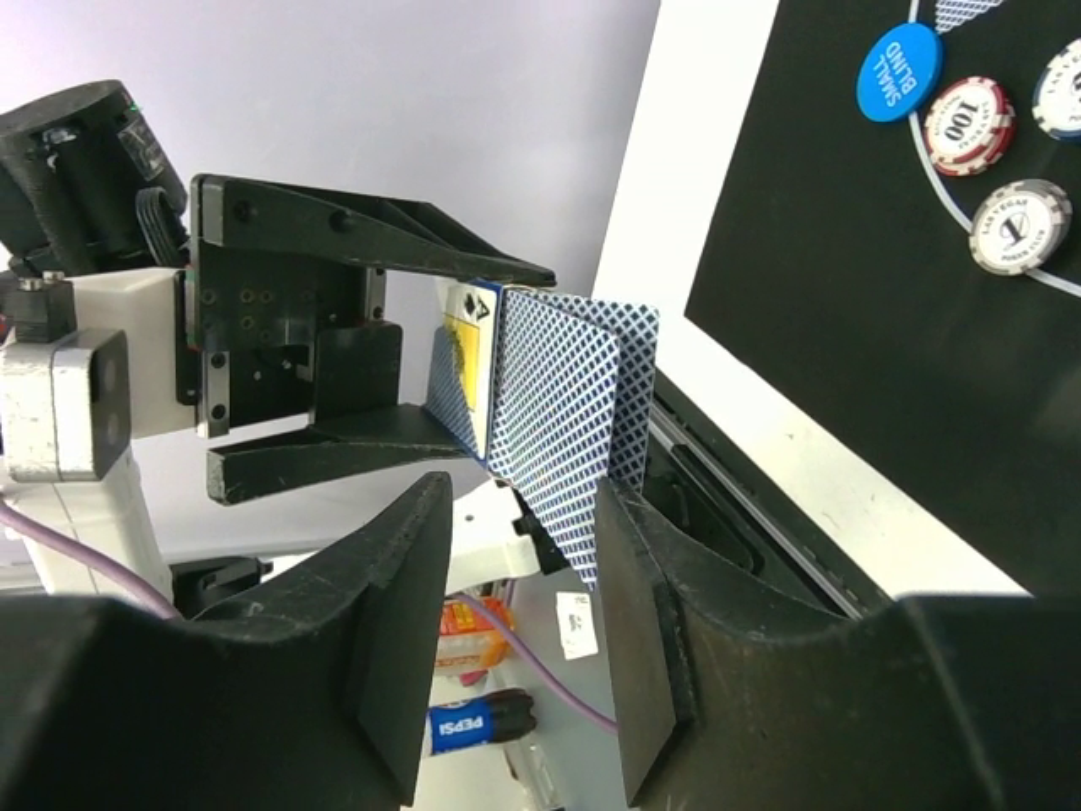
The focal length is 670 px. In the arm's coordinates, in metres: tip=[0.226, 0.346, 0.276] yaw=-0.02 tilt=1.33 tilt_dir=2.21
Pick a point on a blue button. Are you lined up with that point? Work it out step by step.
Blue button: at (896, 76)
Where the gripper would land if lowered straight down: right of the picture
Offset right in the picture ≈ -0.122 m
Offset up in the picture ≈ 0.202 m
Picture right, in the arm's axes = (cos(yaw), sin(yaw)) = (cos(-0.02), sin(-0.02)) = (1.000, -0.020)
Picture up, in the arm's axes = (-sin(yaw), cos(yaw)) = (0.020, 1.000)
Move = offset right × picture right + offset up × picture up = -0.122 × (1.000, -0.020) + 0.202 × (0.020, 1.000) = (-0.118, 0.204) m
Target = tip + move = (0.226, 0.346) + (-0.118, 0.204) = (0.108, 0.550) m
Distance to move = √((-0.118)² + 0.204²) = 0.236 m
Lined up (within 0.02 m)? 0.236 ≥ 0.02, so no
